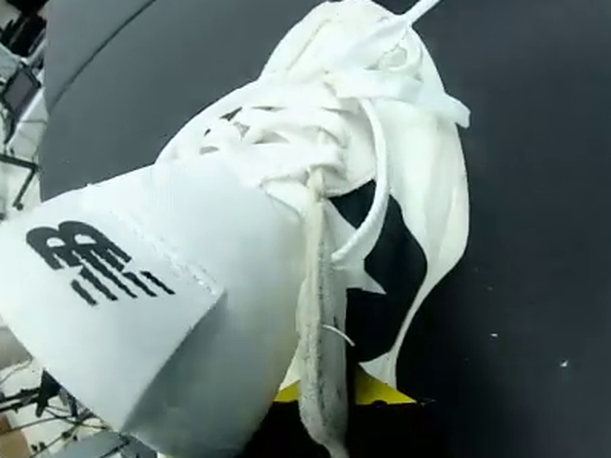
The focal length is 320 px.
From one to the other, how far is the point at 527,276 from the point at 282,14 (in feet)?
0.89

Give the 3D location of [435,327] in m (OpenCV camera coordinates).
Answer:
(0.077, 0.058, 0.176)

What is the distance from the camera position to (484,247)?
6.85 inches

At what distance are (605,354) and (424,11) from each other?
29.1 centimetres

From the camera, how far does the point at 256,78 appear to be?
227 millimetres

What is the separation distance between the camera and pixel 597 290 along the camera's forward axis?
0.484 feet

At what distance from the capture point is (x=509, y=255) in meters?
0.17

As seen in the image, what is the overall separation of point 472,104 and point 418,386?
0.613 ft

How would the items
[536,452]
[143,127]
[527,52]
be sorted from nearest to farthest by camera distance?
1. [536,452]
2. [527,52]
3. [143,127]

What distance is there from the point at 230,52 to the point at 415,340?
25.8 cm

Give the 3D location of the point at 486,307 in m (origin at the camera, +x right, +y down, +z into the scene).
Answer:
(0.108, 0.046, 0.169)

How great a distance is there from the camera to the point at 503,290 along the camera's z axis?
0.17 metres

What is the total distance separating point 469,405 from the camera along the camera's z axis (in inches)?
6.41

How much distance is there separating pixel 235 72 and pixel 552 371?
1.039 feet

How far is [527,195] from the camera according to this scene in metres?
0.17

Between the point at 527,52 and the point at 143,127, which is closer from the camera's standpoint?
the point at 527,52

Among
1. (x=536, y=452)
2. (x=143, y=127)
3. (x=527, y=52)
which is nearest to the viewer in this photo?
(x=536, y=452)

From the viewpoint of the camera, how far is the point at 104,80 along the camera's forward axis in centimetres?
28.4

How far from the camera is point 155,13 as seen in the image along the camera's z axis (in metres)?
0.28

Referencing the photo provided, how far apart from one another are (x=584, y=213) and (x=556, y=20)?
0.582 feet

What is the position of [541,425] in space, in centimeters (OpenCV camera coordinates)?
(15.7, 13.1, 14.5)

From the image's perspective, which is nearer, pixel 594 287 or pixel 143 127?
pixel 594 287
